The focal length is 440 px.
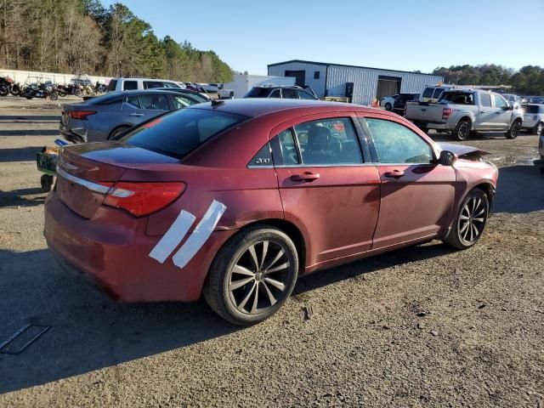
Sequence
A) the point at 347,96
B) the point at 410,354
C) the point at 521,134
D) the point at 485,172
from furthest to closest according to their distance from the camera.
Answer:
the point at 347,96 → the point at 521,134 → the point at 485,172 → the point at 410,354

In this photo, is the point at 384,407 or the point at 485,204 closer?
the point at 384,407

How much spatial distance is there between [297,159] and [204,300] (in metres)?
1.44

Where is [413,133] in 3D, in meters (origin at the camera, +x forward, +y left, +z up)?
(4.44, -1.44, 0.71)

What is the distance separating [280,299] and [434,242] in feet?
9.27

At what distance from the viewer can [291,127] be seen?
11.5 ft

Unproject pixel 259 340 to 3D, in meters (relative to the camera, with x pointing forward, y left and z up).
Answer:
(3.18, 0.09, -0.99)

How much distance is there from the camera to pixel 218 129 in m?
3.39

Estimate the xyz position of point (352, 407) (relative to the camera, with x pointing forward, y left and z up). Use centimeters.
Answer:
(253, -47, -118)

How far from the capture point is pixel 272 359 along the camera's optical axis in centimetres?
295

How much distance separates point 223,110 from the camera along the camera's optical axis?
3.77 m

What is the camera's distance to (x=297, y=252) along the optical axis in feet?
11.4

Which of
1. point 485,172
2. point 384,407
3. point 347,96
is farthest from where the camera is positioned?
point 347,96

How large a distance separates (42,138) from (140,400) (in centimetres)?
1221

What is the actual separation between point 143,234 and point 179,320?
3.06 ft

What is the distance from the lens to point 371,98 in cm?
5331

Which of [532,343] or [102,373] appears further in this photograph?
[532,343]

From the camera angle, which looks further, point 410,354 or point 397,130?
point 397,130

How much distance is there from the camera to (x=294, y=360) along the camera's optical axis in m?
2.95

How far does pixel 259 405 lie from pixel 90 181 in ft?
5.93

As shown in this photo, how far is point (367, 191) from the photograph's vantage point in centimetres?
380

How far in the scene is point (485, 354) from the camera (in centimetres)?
314

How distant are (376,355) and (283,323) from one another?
750 millimetres
